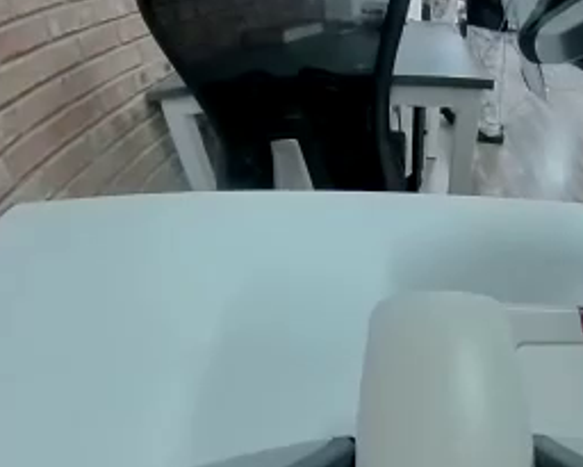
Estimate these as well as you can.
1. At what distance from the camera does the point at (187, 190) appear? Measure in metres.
1.075 m
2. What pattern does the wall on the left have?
It has a brick pattern with visible lines between the rows.
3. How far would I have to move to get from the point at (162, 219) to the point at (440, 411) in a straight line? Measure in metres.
0.355 m
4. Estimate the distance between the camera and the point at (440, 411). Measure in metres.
0.076 m
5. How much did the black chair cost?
I can't tell what the chair cost from the photo.
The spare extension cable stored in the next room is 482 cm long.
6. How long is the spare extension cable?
482 cm
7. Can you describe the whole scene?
A pale, rounded object is in the foreground over a smooth white tabletop. Behind the table are a black chair and another desk, with a wall on the left and a cluttered floor area on the right.
